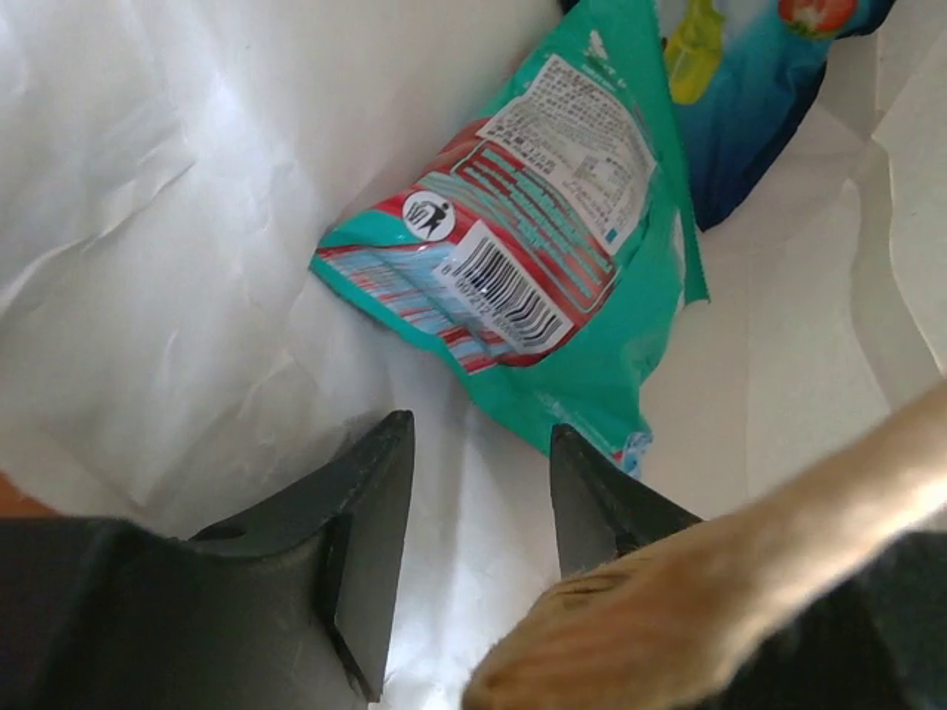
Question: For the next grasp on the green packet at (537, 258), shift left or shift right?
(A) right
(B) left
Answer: (A) right

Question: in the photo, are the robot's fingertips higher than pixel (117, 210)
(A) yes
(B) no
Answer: (B) no

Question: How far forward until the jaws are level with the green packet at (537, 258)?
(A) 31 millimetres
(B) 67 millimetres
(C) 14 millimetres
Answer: (A) 31 millimetres

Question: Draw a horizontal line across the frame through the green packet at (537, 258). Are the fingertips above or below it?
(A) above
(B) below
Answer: (B) below

